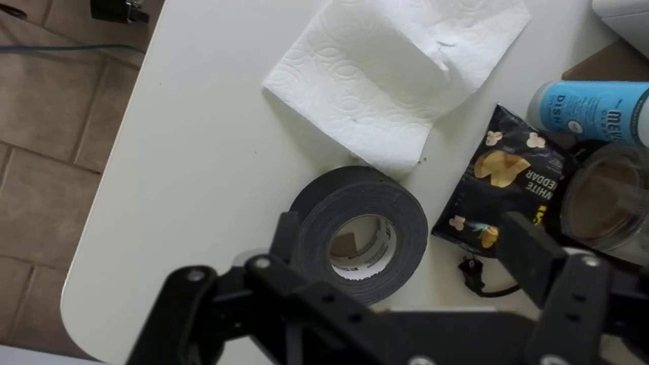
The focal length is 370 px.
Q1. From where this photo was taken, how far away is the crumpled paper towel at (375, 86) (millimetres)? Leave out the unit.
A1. 398

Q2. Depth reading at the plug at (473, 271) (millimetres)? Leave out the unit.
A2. 503

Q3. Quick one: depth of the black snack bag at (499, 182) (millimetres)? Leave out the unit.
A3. 431

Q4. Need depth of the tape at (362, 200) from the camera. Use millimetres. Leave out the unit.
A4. 371

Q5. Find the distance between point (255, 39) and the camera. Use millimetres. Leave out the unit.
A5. 357

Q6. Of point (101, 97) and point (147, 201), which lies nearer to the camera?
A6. point (147, 201)

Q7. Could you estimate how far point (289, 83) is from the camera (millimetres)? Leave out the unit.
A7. 375

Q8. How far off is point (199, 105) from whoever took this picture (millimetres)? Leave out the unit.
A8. 361

